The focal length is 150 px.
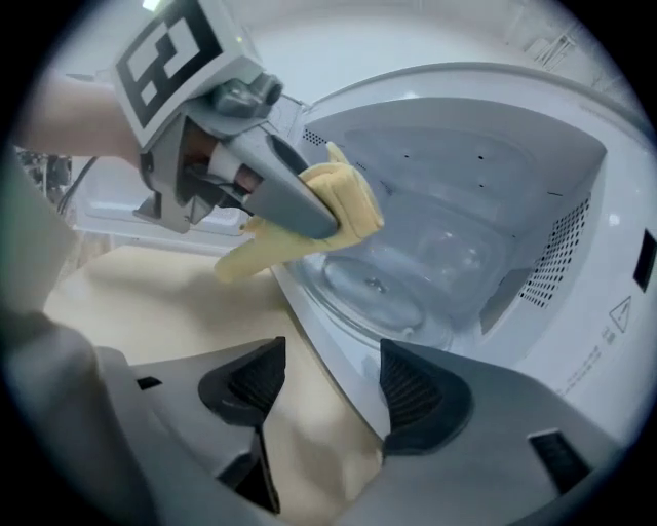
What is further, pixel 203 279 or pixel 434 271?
pixel 434 271

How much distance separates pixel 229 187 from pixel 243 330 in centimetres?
13.8

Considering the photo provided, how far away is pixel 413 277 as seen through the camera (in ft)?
1.031

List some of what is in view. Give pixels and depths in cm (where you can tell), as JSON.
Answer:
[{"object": "glass turntable plate", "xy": [385, 293]}, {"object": "cloth", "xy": [355, 202], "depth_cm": 12.6}]

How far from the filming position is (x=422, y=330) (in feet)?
0.536

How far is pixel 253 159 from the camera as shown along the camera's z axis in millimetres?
86

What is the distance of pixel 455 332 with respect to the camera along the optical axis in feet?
0.595

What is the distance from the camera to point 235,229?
21.8 centimetres

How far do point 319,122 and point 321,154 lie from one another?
5.8 cm

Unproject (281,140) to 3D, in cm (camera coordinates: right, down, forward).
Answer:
(-4.7, -11.7, 12.1)

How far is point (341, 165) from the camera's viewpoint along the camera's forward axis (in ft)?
0.398

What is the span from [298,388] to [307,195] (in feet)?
0.540

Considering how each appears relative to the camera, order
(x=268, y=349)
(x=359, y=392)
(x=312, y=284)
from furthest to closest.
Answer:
1. (x=312, y=284)
2. (x=359, y=392)
3. (x=268, y=349)

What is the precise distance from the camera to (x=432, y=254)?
0.949 ft

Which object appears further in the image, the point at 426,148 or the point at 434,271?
the point at 434,271

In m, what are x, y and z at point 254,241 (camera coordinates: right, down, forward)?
(-0.079, -0.021, 0.149)

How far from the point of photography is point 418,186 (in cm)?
25.9
